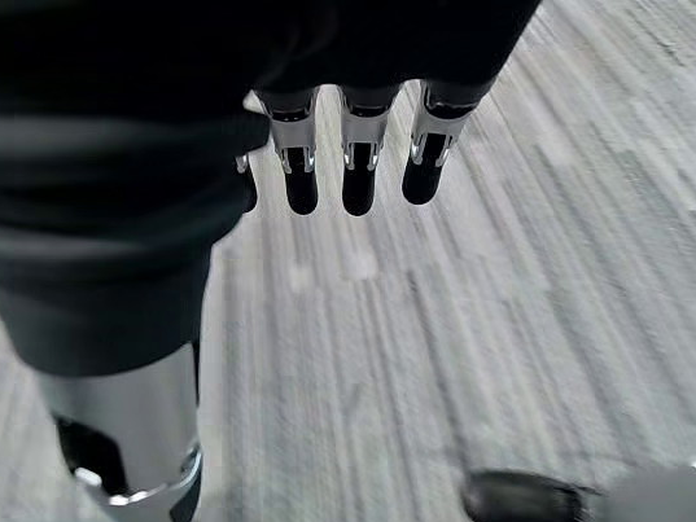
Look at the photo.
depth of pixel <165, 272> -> 4.1 in
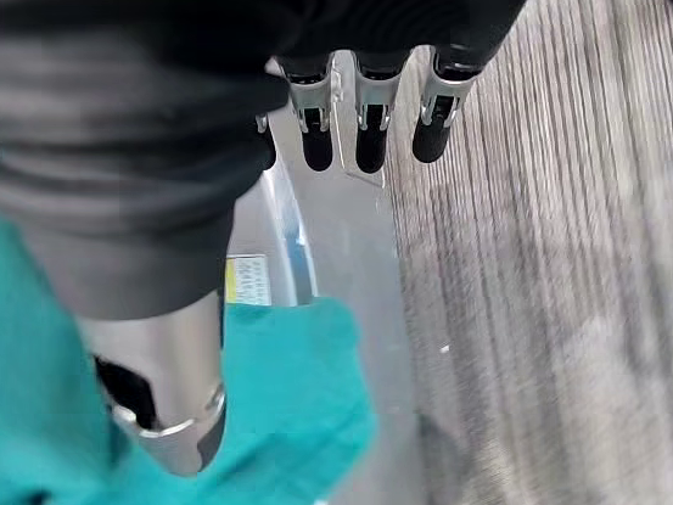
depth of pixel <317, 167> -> 6.7 in
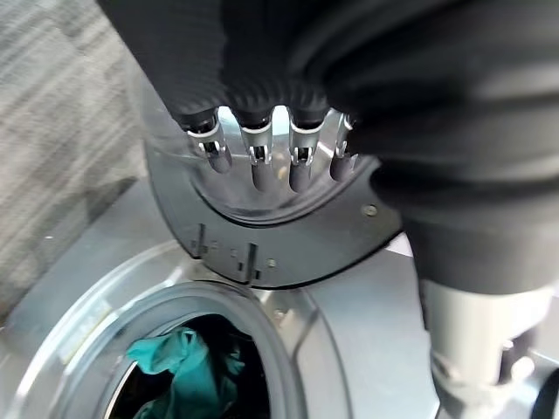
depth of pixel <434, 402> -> 8.2 in
